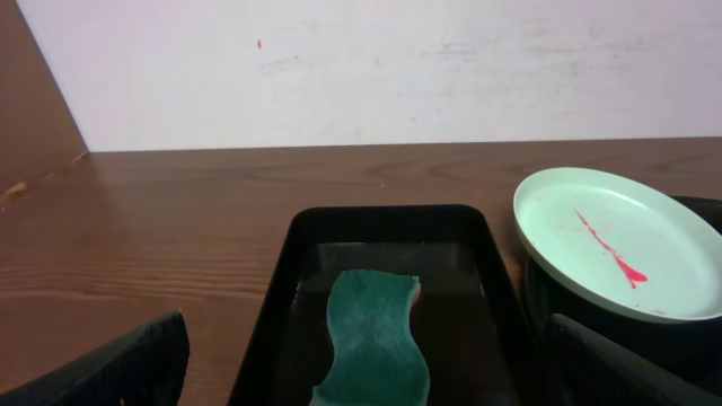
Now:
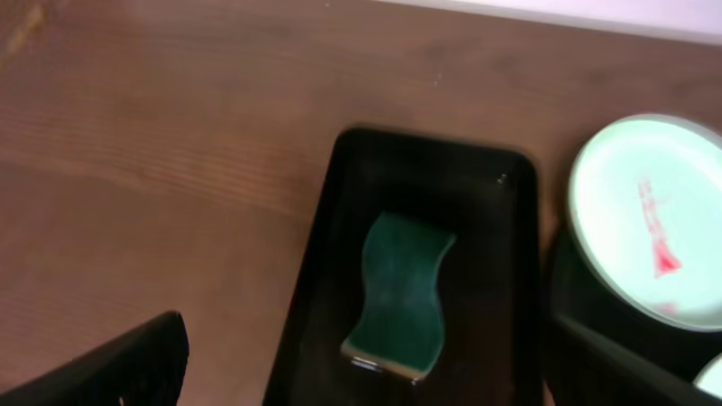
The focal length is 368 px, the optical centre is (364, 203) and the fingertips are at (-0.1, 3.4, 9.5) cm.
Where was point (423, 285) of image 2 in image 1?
[395, 325]
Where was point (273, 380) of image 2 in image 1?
out of view
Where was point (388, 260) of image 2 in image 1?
[353, 308]
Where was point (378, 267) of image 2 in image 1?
[343, 317]
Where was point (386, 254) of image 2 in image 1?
[350, 303]
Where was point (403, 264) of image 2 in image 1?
[369, 308]
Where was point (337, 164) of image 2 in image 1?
[294, 238]
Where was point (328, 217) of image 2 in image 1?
[288, 289]
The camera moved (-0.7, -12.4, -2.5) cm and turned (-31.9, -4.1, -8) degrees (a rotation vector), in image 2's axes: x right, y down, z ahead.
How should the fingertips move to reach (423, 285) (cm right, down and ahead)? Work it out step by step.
Same point in image 1: (395, 325)
Lens distortion: small
Corrected for the turn = (395, 325) rotated by (31.9, 4.1, 8) degrees = (419, 120)
Shift in y = 120 - 285 = -165 px
Pixels from centre = 120 - 203 = -83 px
Depth = (focal length * move down - pixels from centre * move ahead) / shift = (368 * (-12.4) - (-83) * (-2.5)) / (-165) = (-4563.2 - 207.5) / (-165) = -4770.7 / (-165) = 28.9 cm
Right of the camera = (x - centre x) * depth / focal length = (423 - 364) * 28.9 / 368 = 4.6 cm
Down from the camera = (y - centre y) * depth / focal length = (285 - 203) * 28.9 / 368 = 6.4 cm
From the fingertips = (right, down, depth) - fingertips = (4.6, 6.4, 28.9) - (-0.1, 3.4, 9.5) = (4.7, 3.0, 19.4) cm
Between the fingers? no
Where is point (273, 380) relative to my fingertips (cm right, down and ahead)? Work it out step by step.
Same point in image 1: out of view, so can't triangulate
Estimated depth: about 27.5 cm
Right of the camera: about -6.8 cm
Down from the camera: about 13.4 cm
From the fingertips = (right, down, depth) - fingertips = (-6.8, 13.4, 27.5) - (-0.1, 3.4, 9.5) = (-6.7, 10.0, 18.0) cm
Between the fingers? no
